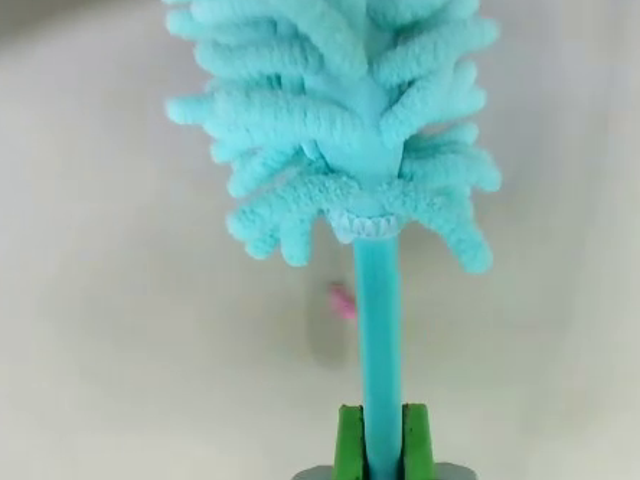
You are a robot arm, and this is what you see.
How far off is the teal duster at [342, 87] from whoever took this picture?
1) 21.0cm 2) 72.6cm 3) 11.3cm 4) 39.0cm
3
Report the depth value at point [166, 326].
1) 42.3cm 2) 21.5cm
2
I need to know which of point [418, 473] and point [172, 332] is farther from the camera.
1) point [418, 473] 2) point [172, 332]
2
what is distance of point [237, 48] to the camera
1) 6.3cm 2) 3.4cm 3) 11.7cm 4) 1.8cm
3
